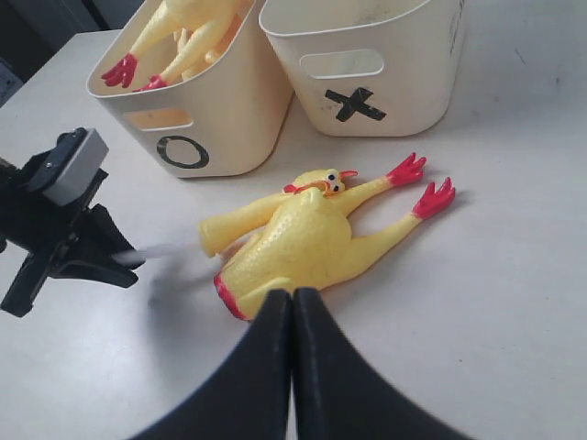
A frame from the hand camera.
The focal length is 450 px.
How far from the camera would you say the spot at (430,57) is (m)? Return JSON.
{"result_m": 0.402}
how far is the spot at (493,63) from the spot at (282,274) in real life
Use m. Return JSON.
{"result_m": 0.336}
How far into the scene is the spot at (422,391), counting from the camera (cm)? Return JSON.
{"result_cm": 32.1}
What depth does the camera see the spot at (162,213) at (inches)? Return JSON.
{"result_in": 21.1}
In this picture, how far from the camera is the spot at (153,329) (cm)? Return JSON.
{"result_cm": 43.5}
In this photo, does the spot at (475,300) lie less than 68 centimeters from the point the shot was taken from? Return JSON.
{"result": true}
